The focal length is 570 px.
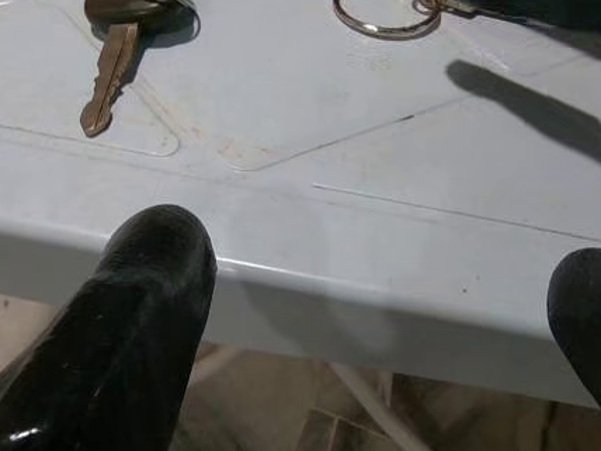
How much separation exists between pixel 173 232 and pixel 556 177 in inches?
4.88

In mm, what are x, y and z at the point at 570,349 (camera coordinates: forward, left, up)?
(93, -46, -21)

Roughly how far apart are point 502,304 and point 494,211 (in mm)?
31

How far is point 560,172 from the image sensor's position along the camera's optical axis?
169 millimetres

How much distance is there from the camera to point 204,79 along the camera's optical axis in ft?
0.622

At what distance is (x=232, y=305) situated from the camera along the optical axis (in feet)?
0.507

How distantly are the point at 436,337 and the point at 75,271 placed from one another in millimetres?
97

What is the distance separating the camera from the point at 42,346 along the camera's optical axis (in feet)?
0.217

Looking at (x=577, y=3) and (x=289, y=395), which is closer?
(x=577, y=3)

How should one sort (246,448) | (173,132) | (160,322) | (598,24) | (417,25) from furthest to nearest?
(246,448) → (417,25) → (173,132) → (598,24) → (160,322)

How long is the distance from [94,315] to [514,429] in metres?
0.907

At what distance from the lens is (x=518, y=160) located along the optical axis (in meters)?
0.172

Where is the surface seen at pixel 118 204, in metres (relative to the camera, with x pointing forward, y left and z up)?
(0.157, 0.048, 0.006)

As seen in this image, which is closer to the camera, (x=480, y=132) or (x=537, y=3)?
(x=537, y=3)

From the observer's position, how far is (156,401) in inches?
2.88

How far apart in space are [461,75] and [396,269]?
8.6cm

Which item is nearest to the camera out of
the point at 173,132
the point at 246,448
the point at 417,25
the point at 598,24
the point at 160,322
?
the point at 160,322

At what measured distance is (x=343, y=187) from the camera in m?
0.163

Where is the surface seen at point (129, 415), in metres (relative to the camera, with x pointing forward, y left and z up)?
(0.066, 0.019, -0.021)

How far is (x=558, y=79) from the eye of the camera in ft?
0.644

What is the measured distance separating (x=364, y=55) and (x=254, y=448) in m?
0.753

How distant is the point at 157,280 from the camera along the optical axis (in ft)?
0.258
